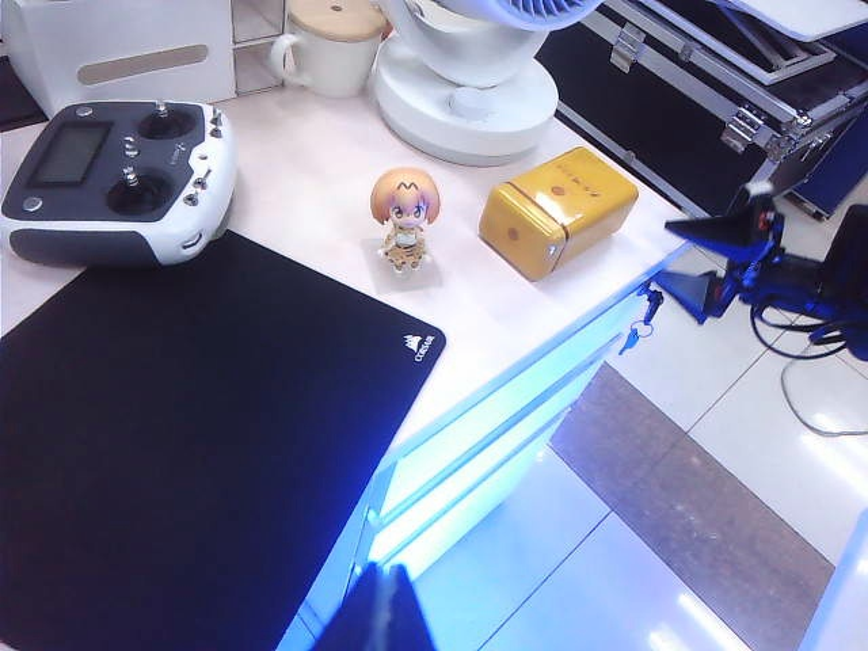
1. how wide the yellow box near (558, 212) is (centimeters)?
~9.3 cm
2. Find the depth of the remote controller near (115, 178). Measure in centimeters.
~47.0 cm
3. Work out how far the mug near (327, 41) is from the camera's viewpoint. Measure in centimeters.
~62.8 cm
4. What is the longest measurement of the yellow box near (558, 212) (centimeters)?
~15.0 cm
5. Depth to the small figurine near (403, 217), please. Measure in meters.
~0.487 m
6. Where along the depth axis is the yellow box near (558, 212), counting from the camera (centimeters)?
~54.8 cm
